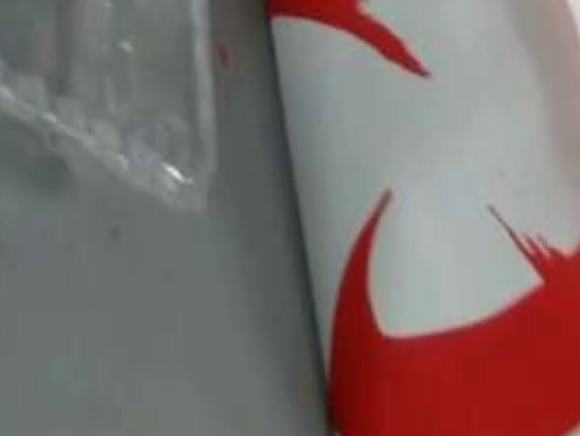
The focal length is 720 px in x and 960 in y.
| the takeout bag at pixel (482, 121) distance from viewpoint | 34.3cm |
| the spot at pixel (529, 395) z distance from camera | 33.1cm |
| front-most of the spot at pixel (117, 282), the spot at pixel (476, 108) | The spot at pixel (117, 282) |
